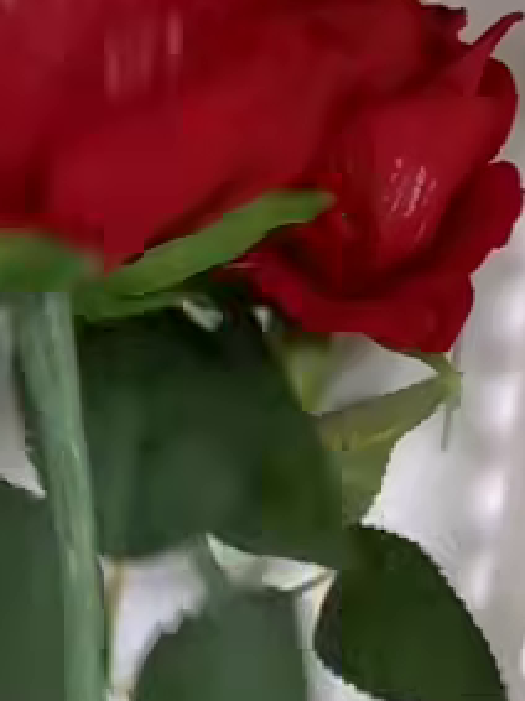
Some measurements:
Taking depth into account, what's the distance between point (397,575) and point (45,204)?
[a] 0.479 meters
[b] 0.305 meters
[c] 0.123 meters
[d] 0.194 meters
[c] 0.123 meters
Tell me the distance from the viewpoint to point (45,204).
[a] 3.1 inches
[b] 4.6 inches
[b] 4.6 inches
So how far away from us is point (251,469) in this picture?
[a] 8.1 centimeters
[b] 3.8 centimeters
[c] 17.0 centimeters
[c] 17.0 centimeters
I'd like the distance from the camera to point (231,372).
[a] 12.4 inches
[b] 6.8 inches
[b] 6.8 inches
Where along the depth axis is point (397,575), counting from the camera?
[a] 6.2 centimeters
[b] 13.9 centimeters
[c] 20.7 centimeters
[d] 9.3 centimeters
[c] 20.7 centimeters
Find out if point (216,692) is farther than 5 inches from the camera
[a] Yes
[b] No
[a] Yes
